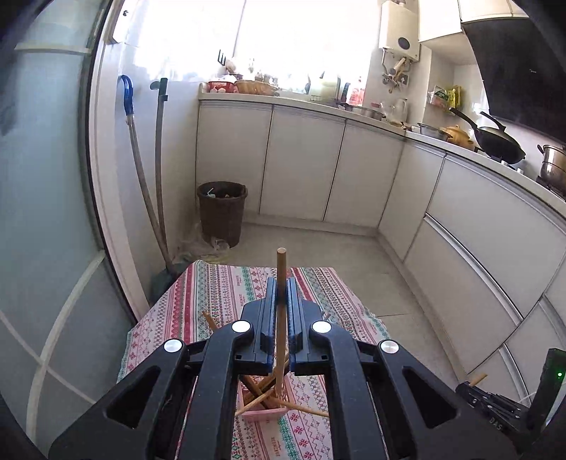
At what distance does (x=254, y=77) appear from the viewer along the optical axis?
1348 mm

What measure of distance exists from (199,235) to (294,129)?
741 millimetres

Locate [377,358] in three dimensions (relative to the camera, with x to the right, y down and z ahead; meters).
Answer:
(0.034, 0.046, 0.063)

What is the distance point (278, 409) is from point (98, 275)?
383 mm

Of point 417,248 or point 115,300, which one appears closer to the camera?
point 115,300

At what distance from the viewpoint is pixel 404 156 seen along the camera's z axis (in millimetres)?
1113

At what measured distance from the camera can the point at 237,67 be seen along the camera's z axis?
4.239 ft

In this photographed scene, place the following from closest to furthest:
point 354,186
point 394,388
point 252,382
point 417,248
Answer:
point 394,388 < point 252,382 < point 417,248 < point 354,186

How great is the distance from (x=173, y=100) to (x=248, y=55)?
109.6 cm

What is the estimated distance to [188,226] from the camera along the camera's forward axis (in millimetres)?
1121

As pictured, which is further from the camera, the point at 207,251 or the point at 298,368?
the point at 207,251

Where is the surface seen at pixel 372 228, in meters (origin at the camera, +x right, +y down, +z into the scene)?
(0.614, -0.018, 1.408)

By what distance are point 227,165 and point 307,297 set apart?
2.903 ft

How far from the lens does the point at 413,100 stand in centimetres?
128.2

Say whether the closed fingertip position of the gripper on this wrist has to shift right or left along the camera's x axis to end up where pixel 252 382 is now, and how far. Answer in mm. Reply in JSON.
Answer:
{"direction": "left", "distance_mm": 45}

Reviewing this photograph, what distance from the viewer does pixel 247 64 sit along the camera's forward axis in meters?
1.32

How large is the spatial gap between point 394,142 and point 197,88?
114.7cm

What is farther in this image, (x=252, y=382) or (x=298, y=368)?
(x=252, y=382)

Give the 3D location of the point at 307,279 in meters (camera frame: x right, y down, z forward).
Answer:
(0.072, 0.139, 0.621)

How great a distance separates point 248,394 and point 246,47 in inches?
79.53

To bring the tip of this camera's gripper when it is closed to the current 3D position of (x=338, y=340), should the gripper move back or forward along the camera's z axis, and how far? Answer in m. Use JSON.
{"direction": "back", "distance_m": 0.059}

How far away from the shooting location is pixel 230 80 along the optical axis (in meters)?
1.02

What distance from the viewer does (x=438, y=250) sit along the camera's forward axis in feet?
2.66

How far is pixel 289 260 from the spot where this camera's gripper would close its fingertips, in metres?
1.00

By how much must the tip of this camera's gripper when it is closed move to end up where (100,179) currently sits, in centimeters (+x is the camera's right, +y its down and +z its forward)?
(-31.3, -12.4, 13.9)

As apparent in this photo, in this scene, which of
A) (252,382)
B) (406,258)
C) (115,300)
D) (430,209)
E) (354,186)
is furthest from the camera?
(354,186)

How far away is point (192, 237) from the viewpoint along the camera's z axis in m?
1.05
